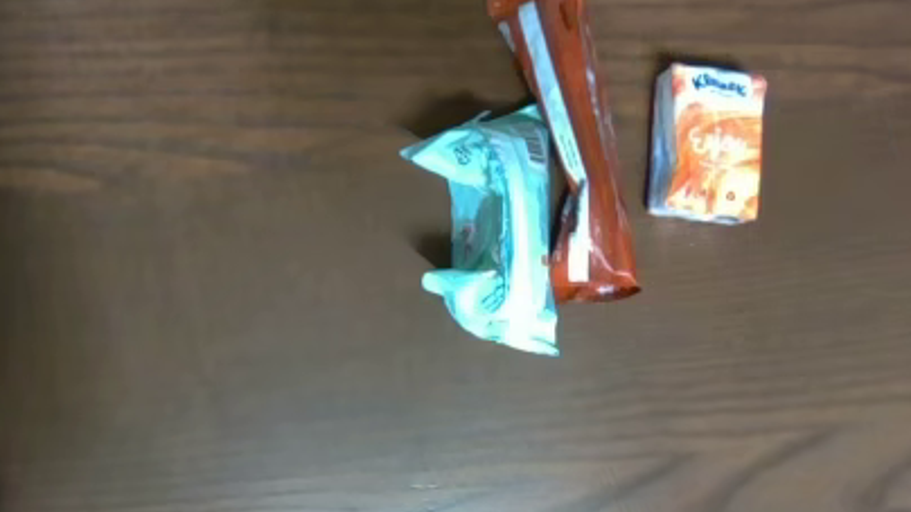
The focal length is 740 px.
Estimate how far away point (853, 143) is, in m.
0.40
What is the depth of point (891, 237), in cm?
40.4
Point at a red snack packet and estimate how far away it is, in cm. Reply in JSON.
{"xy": [537, 7], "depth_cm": 36.4}
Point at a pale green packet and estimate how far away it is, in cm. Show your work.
Position in the image: (488, 156)
Edge pixels: (474, 120), (483, 337)
Size in the image = sqrt((483 - 474)^2 + (337 - 120)^2) = 217 px
True size ≈ 10.0 cm
Depth = focal length * true size / size in the image = 740 * 10.0 / 217 = 34.1 cm
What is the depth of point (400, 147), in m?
0.38
